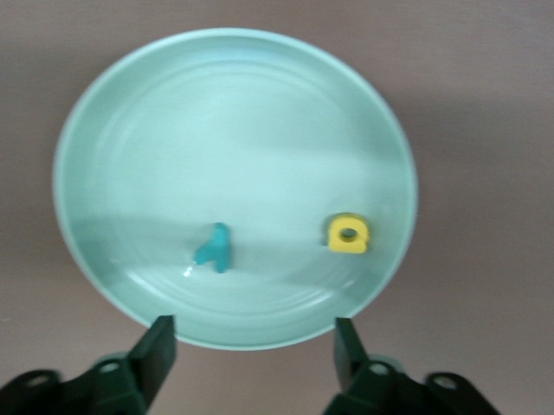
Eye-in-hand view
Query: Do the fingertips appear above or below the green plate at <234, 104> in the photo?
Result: below
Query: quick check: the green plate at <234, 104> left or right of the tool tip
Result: left
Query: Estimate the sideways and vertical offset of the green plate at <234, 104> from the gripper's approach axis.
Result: left by 1.3 cm, up by 11.3 cm
